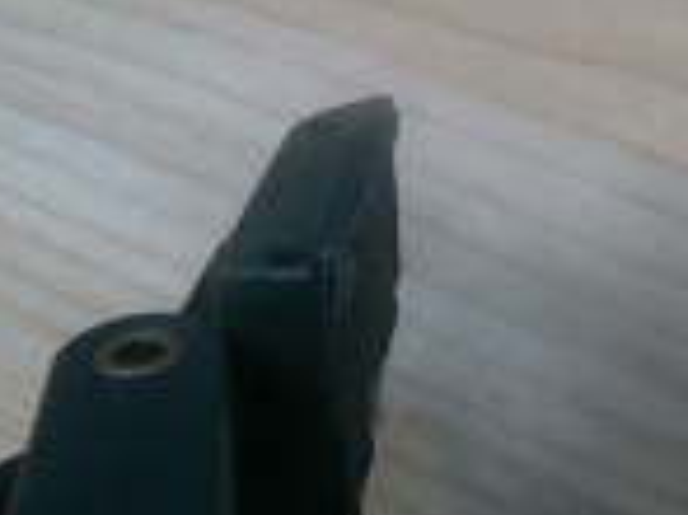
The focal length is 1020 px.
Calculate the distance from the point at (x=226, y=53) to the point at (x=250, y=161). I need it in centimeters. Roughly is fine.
2 cm

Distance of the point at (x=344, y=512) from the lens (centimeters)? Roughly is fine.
8 cm

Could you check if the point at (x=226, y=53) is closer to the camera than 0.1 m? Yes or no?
no

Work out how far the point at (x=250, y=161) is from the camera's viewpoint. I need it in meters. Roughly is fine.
0.14 m

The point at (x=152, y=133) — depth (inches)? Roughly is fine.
6 in

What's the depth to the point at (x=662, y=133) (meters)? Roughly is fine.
0.13 m

